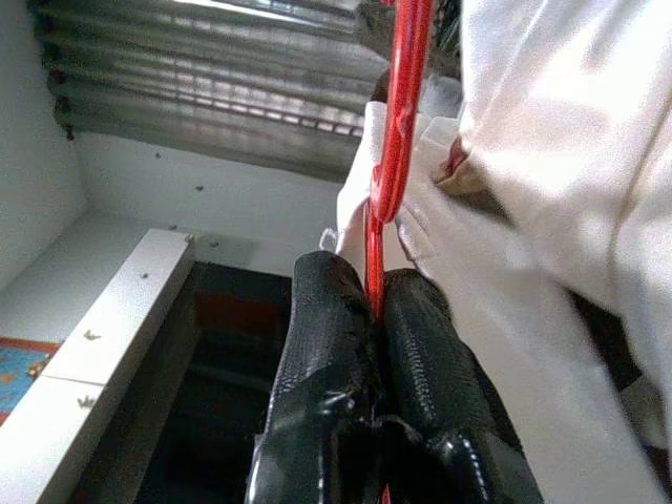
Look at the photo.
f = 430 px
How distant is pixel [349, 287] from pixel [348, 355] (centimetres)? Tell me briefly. The distance of pixel [348, 355] from pixel [349, 287] is about 1.8cm.
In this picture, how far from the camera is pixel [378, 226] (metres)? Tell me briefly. In camera coordinates, pixel [378, 226] has a depth of 0.088m.
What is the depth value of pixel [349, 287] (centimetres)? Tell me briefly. The camera is separated from pixel [349, 287] by 7.7cm.
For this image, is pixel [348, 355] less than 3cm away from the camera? nope
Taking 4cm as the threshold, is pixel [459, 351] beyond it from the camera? yep
